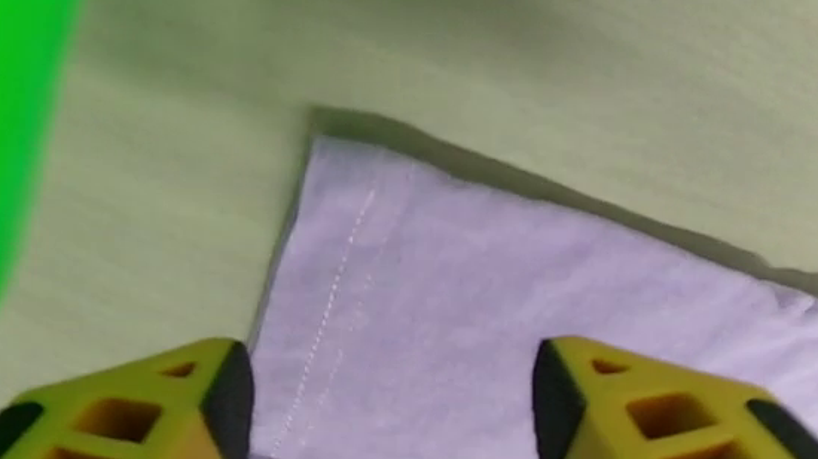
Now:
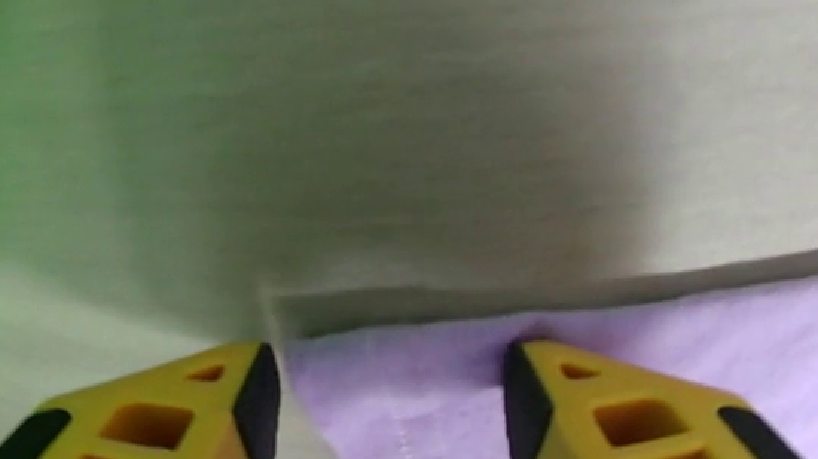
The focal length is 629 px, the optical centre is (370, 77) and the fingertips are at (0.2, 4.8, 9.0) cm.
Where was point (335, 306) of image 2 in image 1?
[353, 119]
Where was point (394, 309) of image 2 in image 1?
[396, 137]
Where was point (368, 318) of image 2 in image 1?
[375, 139]
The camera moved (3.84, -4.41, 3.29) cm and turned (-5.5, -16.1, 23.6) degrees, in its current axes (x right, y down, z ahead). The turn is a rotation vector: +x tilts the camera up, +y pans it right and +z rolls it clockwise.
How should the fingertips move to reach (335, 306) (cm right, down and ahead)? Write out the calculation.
Same point in image 1: (353, 119)
Lens distortion: small
Corrected for the turn = (353, 119) rotated by (5.5, 16.1, -23.6) degrees = (535, 27)
Parallax in y = 27 − 306 = -279 px
Pixels from centre = 27 − 77 = -50 px
Depth = (focal length × move down − pixels from centre × move ahead) ÷ parallax = (629 × (-4.41) − (-50) × 3.29) ÷ (-279) = (-2773.89 − (-164.5)) ÷ (-279) = -2609.39 ÷ (-279) = 9.4 cm
Right of the camera ≈ -0.6 cm
Down from the camera ≈ 3.6 cm
From the fingertips = (right, down, depth) − fingertips = (-0.6, 3.6, 9.4) − (0.2, 4.8, 9.0) = (-0.8, -1.2, 0.4) cm
Between the fingers? maybe
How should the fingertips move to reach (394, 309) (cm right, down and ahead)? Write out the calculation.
Same point in image 1: (396, 137)
Lens distortion: small
Corrected for the turn = (396, 137) rotated by (5.5, 16.1, -23.6) degrees = (586, 26)
Parallax in y = 26 − 309 = -283 px
Pixels from centre = 26 − 77 = -51 px
Depth = (focal length × move down − pixels from centre × move ahead) ÷ parallax = (629 × (-4.41) − (-51) × 3.29) ÷ (-283) = (-2773.89 − (-167.79)) ÷ (-283) = -2606.1 ÷ (-283) = 9.2 cm
Right of the camera ≈ 0.4 cm
Down from the camera ≈ 3.6 cm
From the fingertips = (right, down, depth) − fingertips = (0.4, 3.6, 9.2) − (0.2, 4.8, 9.0) = (0.2, -1.2, 0.2) cm
Between the fingers? maybe
